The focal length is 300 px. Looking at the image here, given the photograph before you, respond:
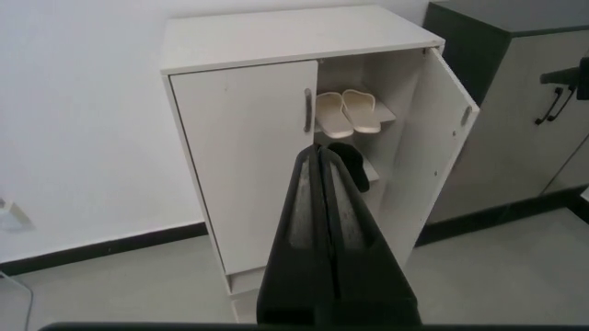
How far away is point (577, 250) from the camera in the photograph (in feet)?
3.463

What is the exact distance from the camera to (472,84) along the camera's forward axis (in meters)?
0.680

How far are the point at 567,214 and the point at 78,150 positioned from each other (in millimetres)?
1667

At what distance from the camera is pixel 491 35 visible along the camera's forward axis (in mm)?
616

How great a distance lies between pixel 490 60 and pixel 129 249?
3.801ft

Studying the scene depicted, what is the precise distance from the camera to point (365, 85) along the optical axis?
81.2cm

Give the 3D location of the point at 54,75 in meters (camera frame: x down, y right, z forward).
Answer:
(-0.201, -0.506, 0.632)

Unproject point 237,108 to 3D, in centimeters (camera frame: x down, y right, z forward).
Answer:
(-10.0, -9.0, 49.0)

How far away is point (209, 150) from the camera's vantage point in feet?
1.730

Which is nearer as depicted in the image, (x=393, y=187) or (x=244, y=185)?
(x=244, y=185)

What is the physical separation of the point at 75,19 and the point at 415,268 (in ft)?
3.656

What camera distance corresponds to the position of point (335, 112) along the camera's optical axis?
66.5cm

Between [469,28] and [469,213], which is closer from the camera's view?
[469,28]

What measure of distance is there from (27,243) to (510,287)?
1531 millimetres

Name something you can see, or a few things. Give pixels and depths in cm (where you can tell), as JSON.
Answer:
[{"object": "black slippers", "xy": [357, 167]}, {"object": "cabinet", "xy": [240, 119], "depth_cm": 50.4}]

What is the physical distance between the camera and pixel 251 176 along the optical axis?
0.596m

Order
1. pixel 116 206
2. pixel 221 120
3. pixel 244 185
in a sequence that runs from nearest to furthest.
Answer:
pixel 221 120 < pixel 244 185 < pixel 116 206

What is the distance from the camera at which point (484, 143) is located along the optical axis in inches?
29.39
